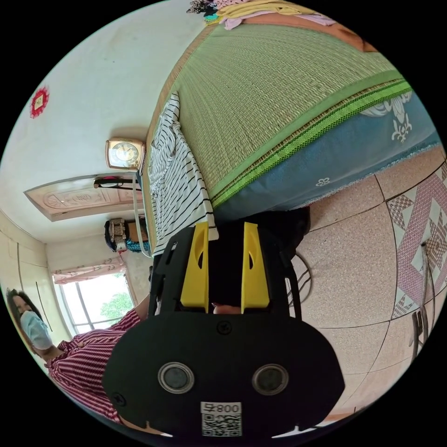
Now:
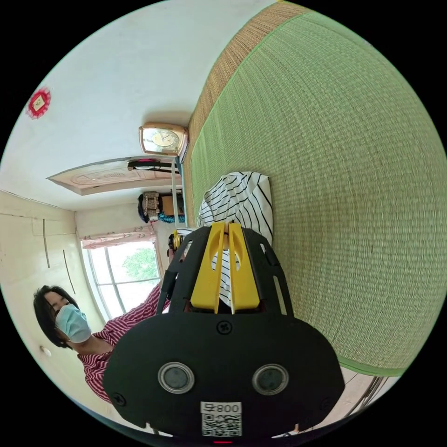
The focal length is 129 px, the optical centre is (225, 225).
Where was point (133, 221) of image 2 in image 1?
[102, 253]
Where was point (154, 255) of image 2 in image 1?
[127, 288]
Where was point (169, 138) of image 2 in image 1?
[130, 152]
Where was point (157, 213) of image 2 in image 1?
[123, 238]
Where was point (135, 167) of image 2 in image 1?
[100, 185]
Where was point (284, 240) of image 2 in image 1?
[195, 137]
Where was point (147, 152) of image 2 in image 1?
[112, 168]
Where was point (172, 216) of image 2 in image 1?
[138, 243]
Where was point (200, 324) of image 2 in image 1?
on the gripper
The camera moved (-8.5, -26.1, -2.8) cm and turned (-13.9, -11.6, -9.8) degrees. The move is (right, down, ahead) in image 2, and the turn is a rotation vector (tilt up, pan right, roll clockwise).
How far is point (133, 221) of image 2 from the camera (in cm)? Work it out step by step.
In image 1: (102, 253)
Lens distortion: too large to triangulate
Depth by eye ≈ 233.4 cm
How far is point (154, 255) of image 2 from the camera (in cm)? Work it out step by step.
In image 1: (127, 288)
Lens distortion: too large to triangulate
Depth by eye ≈ 271.5 cm
